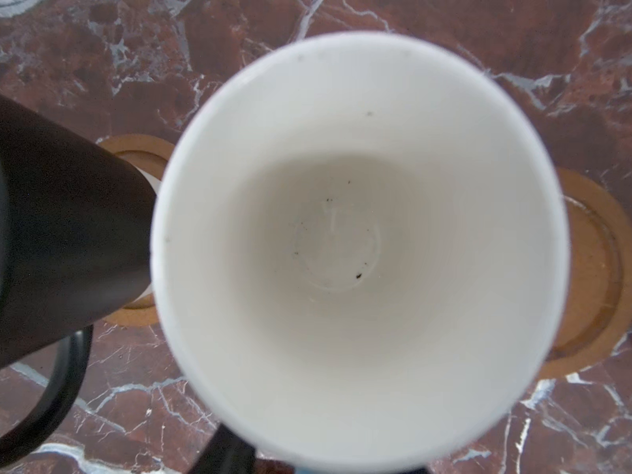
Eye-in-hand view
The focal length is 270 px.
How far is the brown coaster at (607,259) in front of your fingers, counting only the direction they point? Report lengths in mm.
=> 61 millimeters.
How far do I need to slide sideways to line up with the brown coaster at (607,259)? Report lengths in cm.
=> 16.6 centimeters to the right.
